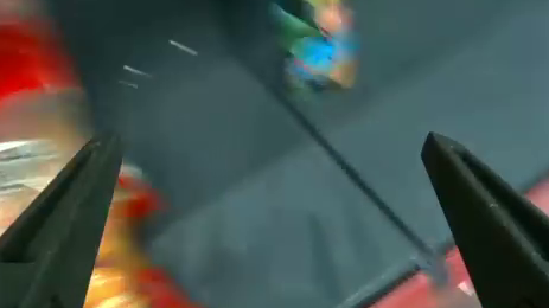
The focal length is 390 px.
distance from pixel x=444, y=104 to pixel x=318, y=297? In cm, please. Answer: 20.9
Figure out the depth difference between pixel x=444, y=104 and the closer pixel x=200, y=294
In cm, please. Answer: 7.0
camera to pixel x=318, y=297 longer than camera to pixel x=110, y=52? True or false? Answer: False
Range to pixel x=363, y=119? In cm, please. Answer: 37.0
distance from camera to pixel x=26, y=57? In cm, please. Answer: 24.7
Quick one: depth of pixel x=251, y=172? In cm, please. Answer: 35.3
